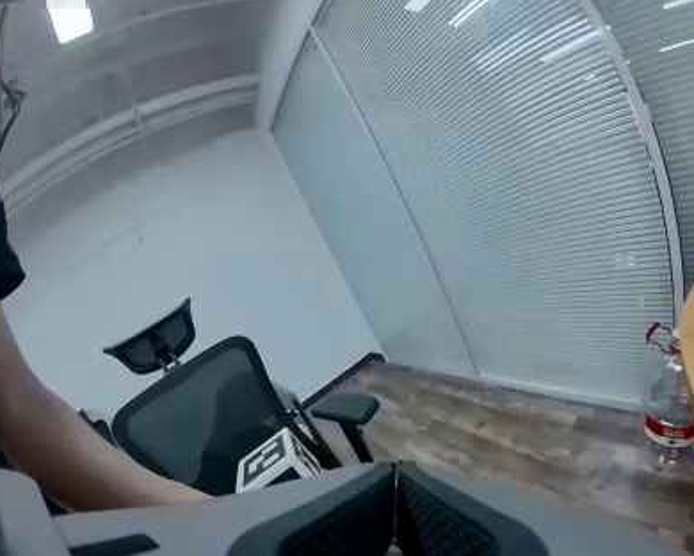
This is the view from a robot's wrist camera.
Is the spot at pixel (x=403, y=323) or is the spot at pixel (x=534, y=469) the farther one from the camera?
The spot at pixel (x=403, y=323)
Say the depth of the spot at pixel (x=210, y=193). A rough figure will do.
About 2.4 m
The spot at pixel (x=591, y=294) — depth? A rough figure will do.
About 0.8 m
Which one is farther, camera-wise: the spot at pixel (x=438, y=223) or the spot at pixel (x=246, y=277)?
The spot at pixel (x=246, y=277)
